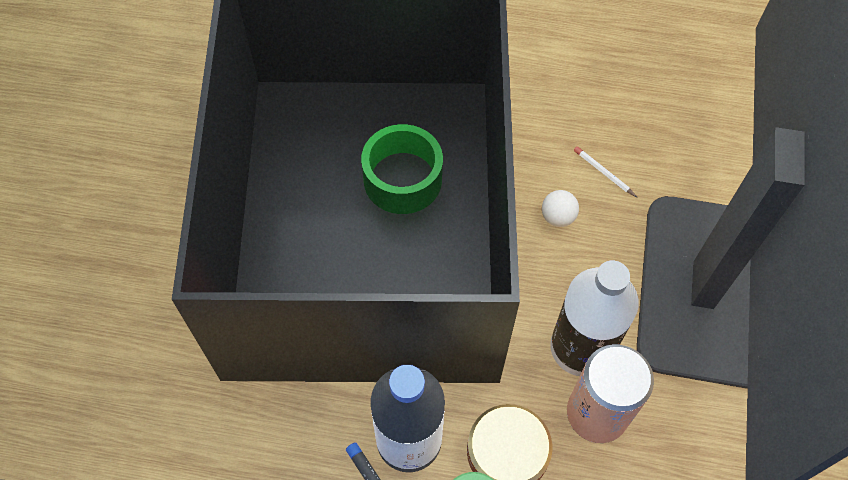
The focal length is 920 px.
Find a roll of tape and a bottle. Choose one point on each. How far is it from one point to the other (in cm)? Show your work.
Roll of tape: at (396, 145), depth ≈ 110.3 cm
Bottle: at (408, 418), depth ≈ 81.5 cm
Gap across the image ≈ 27.1 cm
Depth gap = 110.3 - 81.5 = 28.8 cm
Straight-line distance = √(gap across the image² + depth gap²) = √(27.1² + 28.8²) = 39.5 cm
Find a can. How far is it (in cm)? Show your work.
Position in the image: (509, 444)
Edges: (468, 442), (551, 442)
Size in the image = 551 - 468 = 83 px
Physical size ≈ 8.3 cm
Distance from the camera = focal length × physical size / size in the image = 920 × 8.3 / 83 = 92.0 cm
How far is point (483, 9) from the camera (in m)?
1.043
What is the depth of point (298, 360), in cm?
93.0
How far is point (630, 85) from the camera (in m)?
1.170
